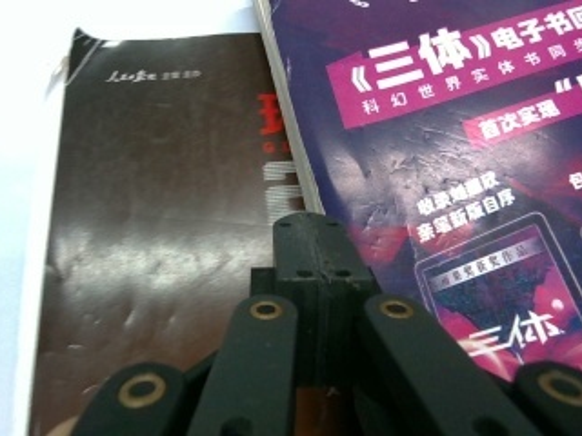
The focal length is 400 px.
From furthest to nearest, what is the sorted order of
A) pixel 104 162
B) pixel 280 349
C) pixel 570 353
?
pixel 104 162 → pixel 570 353 → pixel 280 349

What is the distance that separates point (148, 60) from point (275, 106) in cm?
5.0

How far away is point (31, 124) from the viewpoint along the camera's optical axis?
13.9cm

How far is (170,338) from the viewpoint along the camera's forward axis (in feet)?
0.354

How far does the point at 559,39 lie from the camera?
13.9 cm

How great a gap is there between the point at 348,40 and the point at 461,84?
40mm

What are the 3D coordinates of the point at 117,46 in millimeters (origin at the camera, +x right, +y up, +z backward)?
(-64, 63, -142)

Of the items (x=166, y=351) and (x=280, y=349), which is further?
(x=166, y=351)

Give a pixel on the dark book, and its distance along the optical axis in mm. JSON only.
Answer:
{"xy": [164, 226], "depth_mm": 119}

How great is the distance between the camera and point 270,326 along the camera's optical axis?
0.215 feet

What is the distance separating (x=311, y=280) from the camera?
0.076 meters

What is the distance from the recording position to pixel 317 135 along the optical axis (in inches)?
4.80

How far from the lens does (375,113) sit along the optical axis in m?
0.125

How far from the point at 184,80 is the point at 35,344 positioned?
0.095 metres

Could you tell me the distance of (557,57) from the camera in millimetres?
136

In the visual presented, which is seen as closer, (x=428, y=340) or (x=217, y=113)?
(x=428, y=340)

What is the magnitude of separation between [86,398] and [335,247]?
0.077 metres

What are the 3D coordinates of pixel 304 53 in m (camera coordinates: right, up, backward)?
(0.004, 0.055, -0.132)
